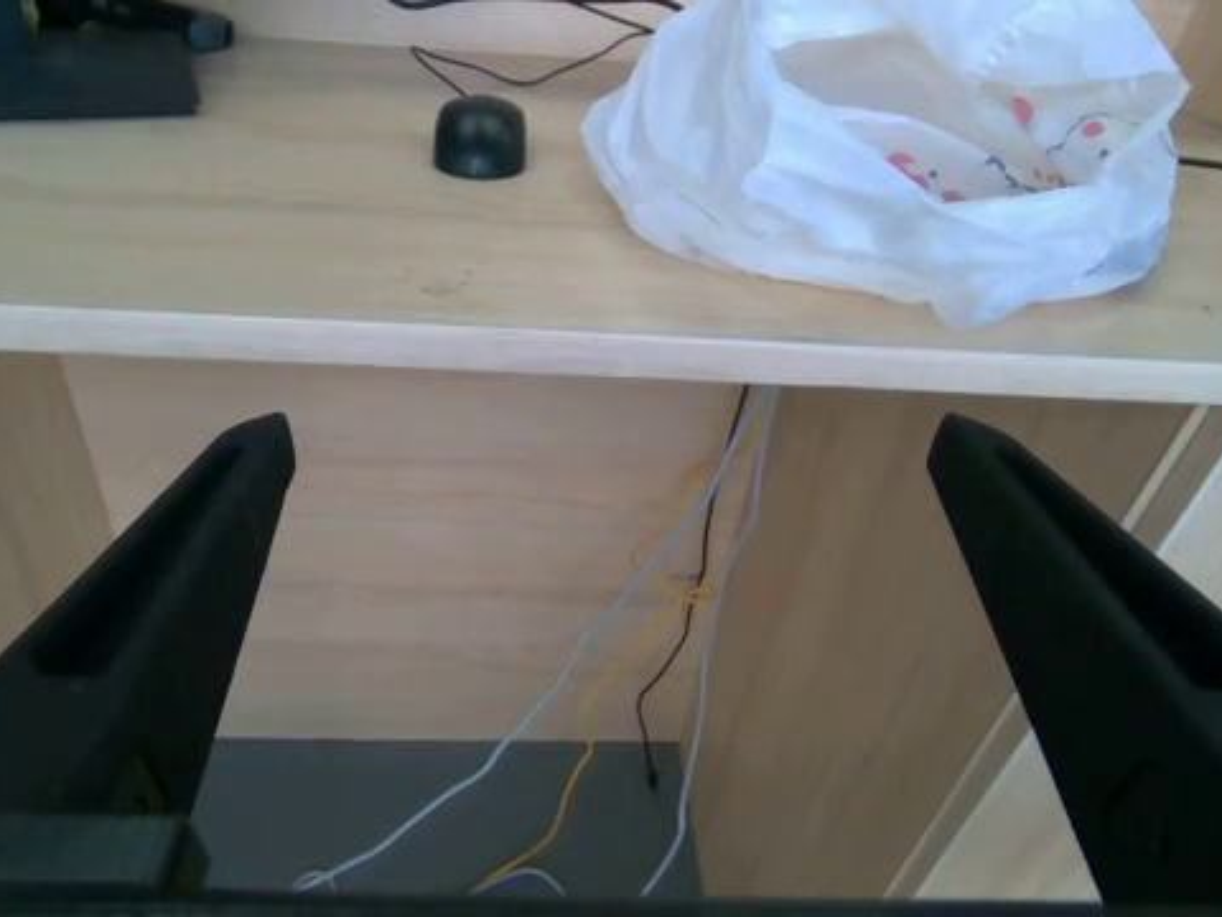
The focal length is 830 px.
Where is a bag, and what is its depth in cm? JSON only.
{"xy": [889, 128], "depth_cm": 45.1}
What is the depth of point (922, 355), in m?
0.320
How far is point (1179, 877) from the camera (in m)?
0.077
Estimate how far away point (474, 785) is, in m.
1.122
